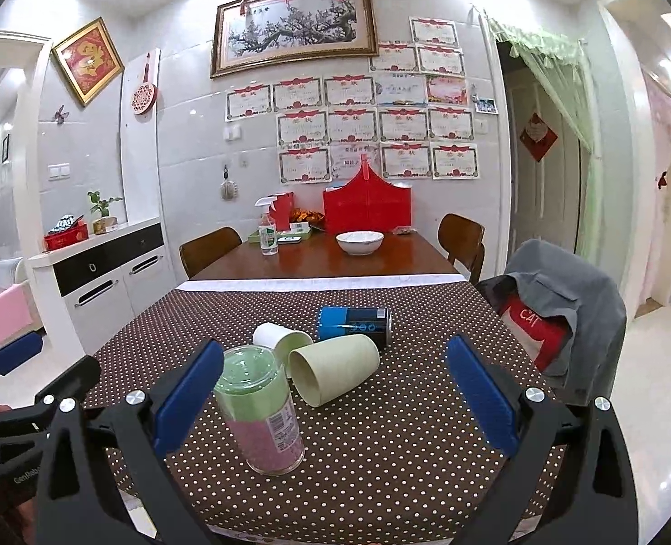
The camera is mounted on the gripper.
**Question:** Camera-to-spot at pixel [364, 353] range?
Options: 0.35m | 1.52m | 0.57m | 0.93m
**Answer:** 0.35m

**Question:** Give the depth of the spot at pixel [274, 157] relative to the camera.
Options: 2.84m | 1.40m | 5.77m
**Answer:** 1.40m

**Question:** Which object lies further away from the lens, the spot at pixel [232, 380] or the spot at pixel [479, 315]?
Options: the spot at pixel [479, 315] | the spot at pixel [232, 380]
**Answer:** the spot at pixel [479, 315]

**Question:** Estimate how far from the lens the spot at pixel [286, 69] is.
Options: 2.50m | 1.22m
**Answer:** 1.22m

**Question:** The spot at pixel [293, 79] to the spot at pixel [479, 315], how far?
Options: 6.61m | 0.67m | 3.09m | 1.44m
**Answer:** 1.44m

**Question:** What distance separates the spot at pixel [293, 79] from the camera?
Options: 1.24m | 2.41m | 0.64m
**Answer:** 1.24m

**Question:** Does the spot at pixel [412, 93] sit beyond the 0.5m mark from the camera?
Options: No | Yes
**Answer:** Yes

